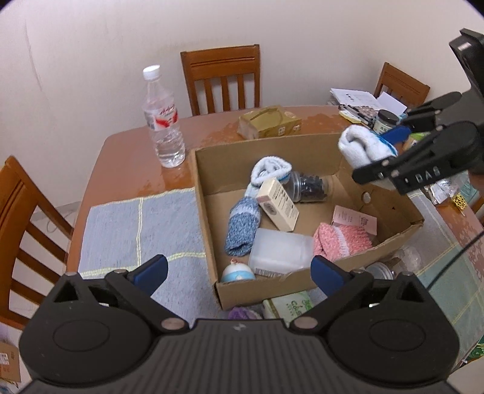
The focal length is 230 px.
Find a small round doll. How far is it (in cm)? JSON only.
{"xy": [237, 272], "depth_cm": 26.2}
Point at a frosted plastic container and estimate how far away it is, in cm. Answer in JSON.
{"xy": [279, 253], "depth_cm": 28.7}
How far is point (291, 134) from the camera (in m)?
0.520
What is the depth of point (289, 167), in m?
0.346
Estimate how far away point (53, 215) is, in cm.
48.2
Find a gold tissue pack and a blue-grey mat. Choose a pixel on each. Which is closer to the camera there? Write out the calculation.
Gold tissue pack: pixel (269, 121), depth ≈ 48.3 cm
Blue-grey mat: pixel (139, 230), depth ≈ 35.5 cm
Depths: 35.5 < 48.3
Closer to the camera: blue-grey mat
